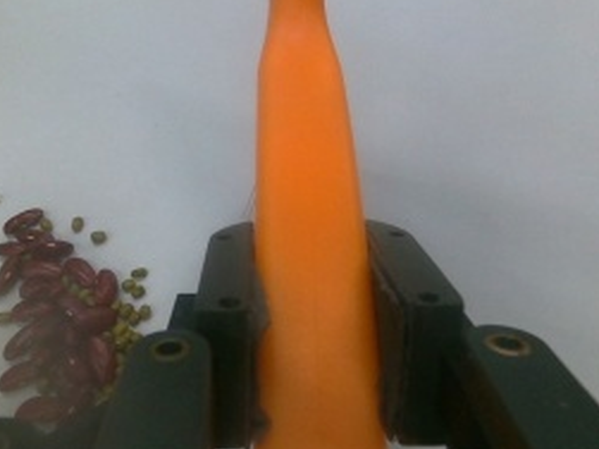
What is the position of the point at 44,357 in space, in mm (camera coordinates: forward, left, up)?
(162, 83, -43)

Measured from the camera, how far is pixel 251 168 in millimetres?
211

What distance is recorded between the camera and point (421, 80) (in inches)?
9.44

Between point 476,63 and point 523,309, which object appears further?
point 476,63

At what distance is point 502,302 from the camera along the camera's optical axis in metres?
0.174

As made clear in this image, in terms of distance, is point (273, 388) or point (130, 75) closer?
point (273, 388)

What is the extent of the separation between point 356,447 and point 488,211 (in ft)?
0.452

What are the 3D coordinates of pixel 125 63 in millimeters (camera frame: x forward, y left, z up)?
(254, 87, 81)

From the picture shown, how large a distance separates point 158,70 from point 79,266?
113 millimetres

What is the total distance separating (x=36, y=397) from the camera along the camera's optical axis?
15.5cm

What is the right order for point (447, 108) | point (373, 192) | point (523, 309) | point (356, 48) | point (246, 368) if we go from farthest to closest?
point (356, 48), point (447, 108), point (373, 192), point (523, 309), point (246, 368)

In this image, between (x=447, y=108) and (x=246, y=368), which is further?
(x=447, y=108)

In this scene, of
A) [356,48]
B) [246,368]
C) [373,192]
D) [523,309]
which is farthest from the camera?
[356,48]

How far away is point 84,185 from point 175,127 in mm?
46

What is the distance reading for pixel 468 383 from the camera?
0.225ft

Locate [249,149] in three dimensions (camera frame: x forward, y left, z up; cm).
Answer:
(21.7, 2.1, 3.1)

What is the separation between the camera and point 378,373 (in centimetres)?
8.6

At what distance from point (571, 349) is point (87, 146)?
0.199m

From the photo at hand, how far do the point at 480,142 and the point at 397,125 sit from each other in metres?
0.034

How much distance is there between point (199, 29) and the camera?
268mm

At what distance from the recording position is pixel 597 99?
230 mm

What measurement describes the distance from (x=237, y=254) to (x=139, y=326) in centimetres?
9.1

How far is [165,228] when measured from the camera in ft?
0.637
